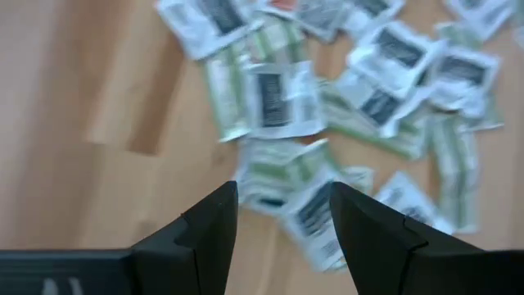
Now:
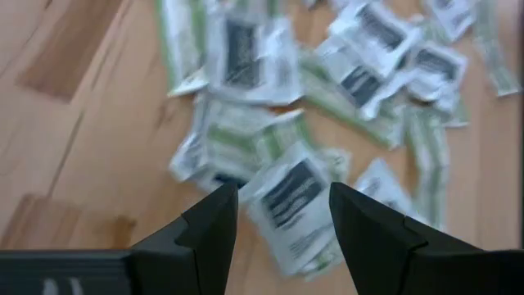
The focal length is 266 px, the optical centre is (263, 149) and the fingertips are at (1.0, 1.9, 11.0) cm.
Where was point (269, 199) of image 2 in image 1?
[302, 214]
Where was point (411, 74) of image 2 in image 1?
[433, 87]
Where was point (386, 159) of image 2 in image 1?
[409, 170]
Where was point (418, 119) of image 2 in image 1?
[443, 127]
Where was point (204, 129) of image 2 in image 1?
[248, 166]
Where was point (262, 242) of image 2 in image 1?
[297, 246]
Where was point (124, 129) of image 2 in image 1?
[191, 171]
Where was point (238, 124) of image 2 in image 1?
[274, 158]
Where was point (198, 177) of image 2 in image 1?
[248, 202]
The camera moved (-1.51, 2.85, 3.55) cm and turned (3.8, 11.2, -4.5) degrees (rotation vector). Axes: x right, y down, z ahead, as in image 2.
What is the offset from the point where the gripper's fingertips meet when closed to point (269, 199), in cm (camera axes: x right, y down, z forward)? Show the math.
In image 1: (302, 214)
Lens distortion: small
Without the rotation = (302, 214) rotated by (-3.8, -11.2, 4.5) degrees = (244, 233)
Shift in y = 233 - 199 = 34 px
Pixels from centre = 233 - 149 = 84 px
Depth = (focal length · move down - pixels from centre · move ahead) / shift = (266 · 2.85 - 84 · 3.55) / 34 = (758.1 - 298.2) / 34 = 459.9 / 34 = 13.5 cm
Right of the camera = (x - centre x) · depth / focal length = (269 - 263) · 13.5 / 266 = 0.3 cm
Down from the camera = (y - centre y) · depth / focal length = (199 - 149) · 13.5 / 266 = 2.5 cm
From the fingertips = (right, down, depth) - fingertips = (0.3, 2.5, 13.5) - (1.0, 1.9, 11.0) = (-0.7, 0.6, 2.5) cm
Would the fingertips close on that exact spot? no
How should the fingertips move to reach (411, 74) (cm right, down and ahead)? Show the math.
In image 1: (433, 87)
Lens distortion: small
Without the rotation = (433, 87) rotated by (-3.8, -11.2, 4.5) degrees = (369, 120)
Shift in y = 120 - 74 = 46 px
Pixels from centre = 120 - 149 = -29 px
Depth = (focal length · move down - pixels from centre · move ahead) / shift = (266 · 2.85 - (-29) · 3.55) / 46 = (758.1 - (-102.95)) / 46 = 861.05 / 46 = 18.7 cm
Right of the camera = (x - centre x) · depth / focal length = (411 - 263) · 18.7 / 266 = 10.4 cm
Down from the camera = (y - centre y) · depth / focal length = (74 - 149) · 18.7 / 266 = -5.3 cm
From the fingertips = (right, down, depth) - fingertips = (10.4, -5.3, 18.7) - (1.0, 1.9, 11.0) = (9.4, -7.2, 7.7) cm
Would the fingertips close on that exact spot? no
